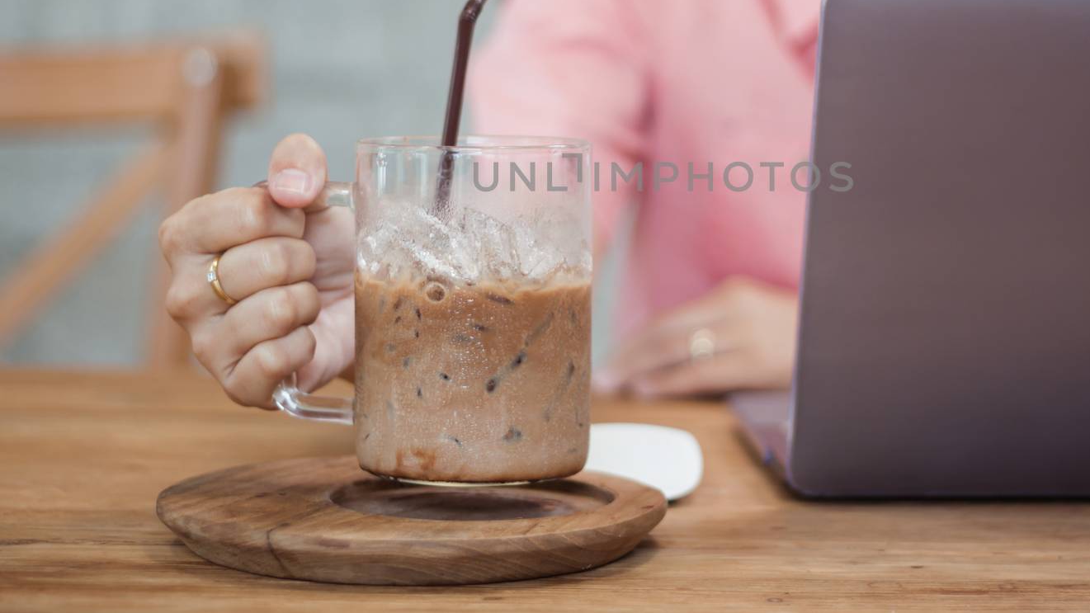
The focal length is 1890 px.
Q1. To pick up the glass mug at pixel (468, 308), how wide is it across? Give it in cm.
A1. 8.0

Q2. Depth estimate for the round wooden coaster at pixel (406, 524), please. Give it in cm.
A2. 62.5

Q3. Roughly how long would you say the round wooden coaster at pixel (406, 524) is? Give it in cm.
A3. 16.4

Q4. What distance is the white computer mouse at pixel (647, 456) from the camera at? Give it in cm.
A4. 74.9

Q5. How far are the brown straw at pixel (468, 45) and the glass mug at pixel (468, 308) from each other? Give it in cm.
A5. 9.5

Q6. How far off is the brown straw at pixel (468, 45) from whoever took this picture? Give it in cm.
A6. 66.9

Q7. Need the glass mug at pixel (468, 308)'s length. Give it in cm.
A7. 11.7

